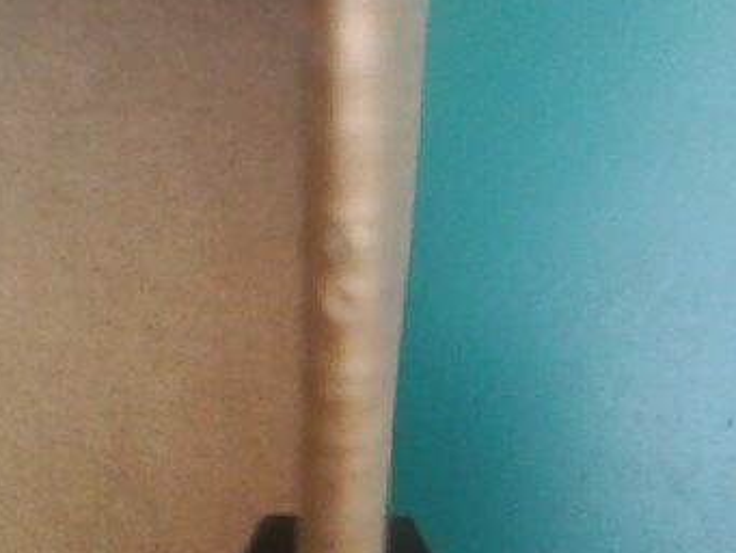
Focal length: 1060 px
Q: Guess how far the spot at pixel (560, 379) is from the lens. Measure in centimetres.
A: 30.3 cm
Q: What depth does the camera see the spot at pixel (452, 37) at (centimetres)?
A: 34.0 cm
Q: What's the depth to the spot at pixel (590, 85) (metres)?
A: 0.326 m
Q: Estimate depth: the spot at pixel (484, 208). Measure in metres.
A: 0.322 m
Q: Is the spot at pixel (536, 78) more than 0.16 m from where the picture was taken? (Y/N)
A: Y
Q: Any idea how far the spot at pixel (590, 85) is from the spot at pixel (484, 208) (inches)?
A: 1.9 in
